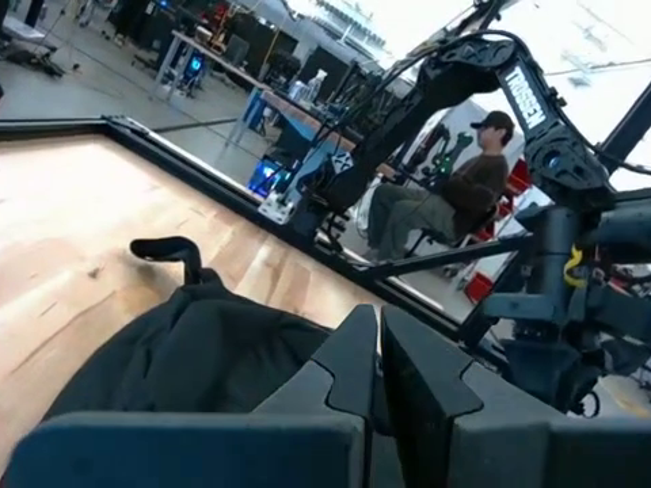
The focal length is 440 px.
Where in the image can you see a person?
(441,190)

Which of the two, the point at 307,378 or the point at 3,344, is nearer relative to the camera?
the point at 307,378

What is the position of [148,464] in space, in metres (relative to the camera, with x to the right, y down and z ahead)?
(-0.014, 0.018, 0.035)

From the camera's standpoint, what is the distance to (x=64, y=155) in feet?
1.737

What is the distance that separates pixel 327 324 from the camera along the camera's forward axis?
0.531 metres

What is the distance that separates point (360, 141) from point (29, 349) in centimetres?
52.2

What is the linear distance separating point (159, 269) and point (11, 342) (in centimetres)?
16.8

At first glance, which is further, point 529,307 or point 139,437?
point 529,307

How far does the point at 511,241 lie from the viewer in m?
0.667

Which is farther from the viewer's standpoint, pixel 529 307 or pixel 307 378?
pixel 529 307

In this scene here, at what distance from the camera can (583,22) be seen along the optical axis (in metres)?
3.613

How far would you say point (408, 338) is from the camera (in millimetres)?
83

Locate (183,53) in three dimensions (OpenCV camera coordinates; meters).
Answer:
(-1.277, -1.720, 3.988)

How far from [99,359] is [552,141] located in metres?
0.431

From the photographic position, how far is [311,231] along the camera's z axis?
735 mm

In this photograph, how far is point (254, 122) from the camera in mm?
3565

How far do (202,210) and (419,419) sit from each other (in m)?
0.590

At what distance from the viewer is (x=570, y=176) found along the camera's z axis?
40.3 centimetres
